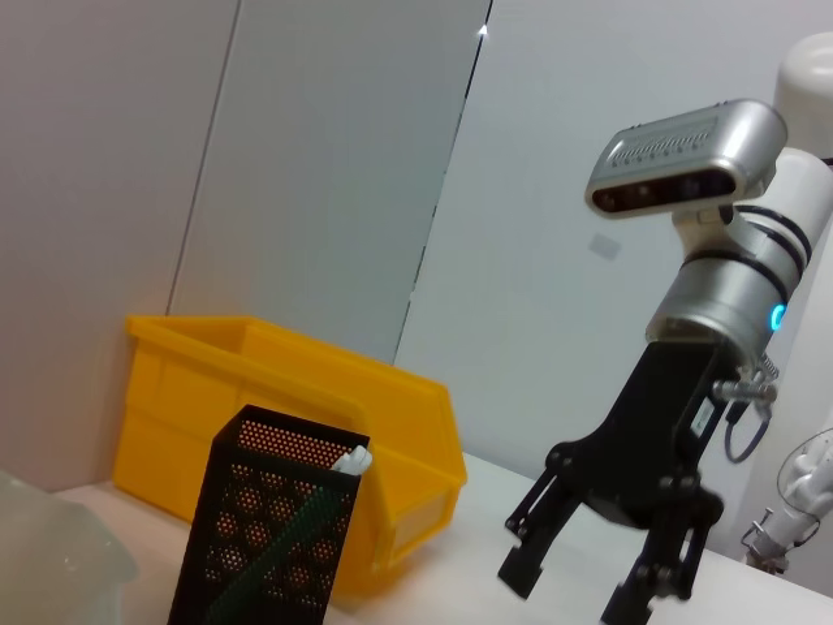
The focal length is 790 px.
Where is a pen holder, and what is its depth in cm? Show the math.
Pixel: (267, 537)
Edge pixels: (196, 511), (342, 547)
Apparent size = √((342 − 196)² + (547 − 511)²) = 150 px
Real size ≈ 7.0 cm
Distance from the camera = focal length × real size / apparent size = 790 × 7.0 / 150 = 36.9 cm
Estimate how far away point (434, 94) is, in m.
0.827
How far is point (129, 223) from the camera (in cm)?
50.9
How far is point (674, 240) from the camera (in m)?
0.828
